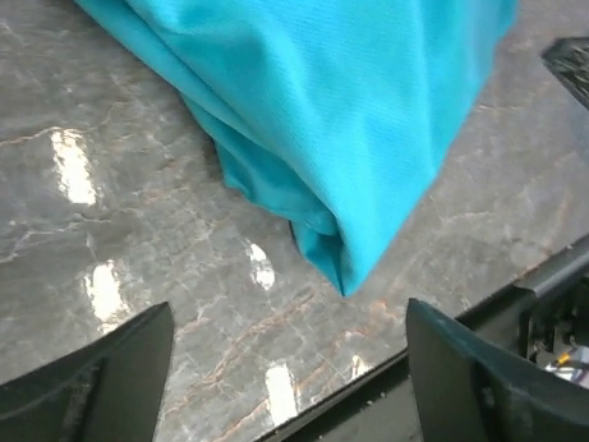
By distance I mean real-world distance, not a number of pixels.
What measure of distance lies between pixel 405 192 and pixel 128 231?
0.402ft

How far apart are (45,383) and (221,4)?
0.116 metres

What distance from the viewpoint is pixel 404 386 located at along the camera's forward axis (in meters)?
0.320

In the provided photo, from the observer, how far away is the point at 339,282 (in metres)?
0.231

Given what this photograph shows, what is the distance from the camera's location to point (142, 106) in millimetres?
184

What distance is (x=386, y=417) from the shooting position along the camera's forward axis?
31.2 cm

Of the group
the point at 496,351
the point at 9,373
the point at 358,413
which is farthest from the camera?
the point at 358,413

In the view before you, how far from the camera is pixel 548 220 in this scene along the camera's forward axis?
429mm

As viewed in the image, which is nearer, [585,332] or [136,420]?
[136,420]

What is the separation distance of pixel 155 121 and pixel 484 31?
0.174m

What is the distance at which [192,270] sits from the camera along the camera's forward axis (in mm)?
207

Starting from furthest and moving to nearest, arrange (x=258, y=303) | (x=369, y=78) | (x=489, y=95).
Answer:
(x=489, y=95)
(x=258, y=303)
(x=369, y=78)

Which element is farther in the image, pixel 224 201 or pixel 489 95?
pixel 489 95

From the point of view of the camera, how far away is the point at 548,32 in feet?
1.230

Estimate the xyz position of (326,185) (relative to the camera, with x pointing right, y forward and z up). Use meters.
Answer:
(0.012, 0.183, 0.013)

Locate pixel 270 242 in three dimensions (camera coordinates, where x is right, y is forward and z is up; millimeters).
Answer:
(-11, 231, -10)

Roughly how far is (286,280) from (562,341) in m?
0.352

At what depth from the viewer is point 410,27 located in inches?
7.85

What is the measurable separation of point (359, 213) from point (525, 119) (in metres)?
0.235

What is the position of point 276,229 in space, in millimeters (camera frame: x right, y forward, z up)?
(-8, 233, -4)

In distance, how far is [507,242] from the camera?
1.264ft

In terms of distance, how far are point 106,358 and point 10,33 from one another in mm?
113

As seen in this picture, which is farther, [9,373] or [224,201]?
[224,201]
